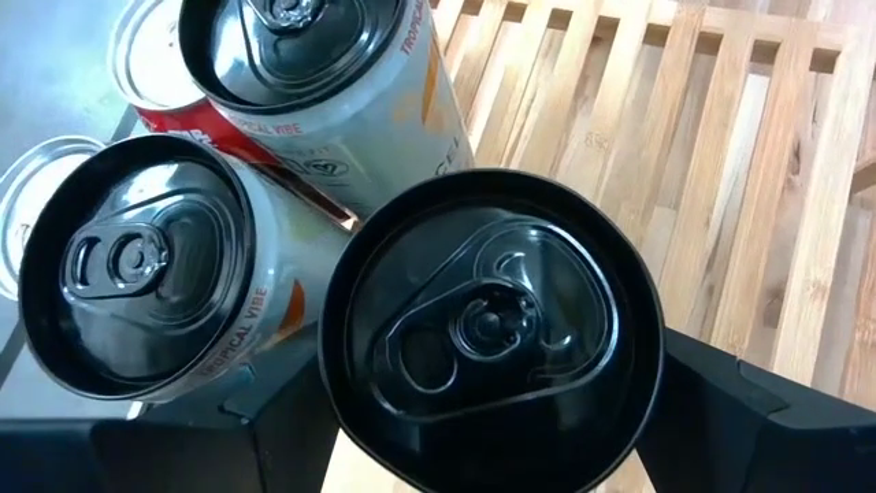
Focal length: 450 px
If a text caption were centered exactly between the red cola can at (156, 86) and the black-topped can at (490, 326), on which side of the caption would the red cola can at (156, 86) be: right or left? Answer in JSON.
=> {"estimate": "left"}
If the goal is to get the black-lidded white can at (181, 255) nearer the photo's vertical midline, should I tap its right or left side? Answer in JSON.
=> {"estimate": "left"}
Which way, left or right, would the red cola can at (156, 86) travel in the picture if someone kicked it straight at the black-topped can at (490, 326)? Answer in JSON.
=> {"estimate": "right"}
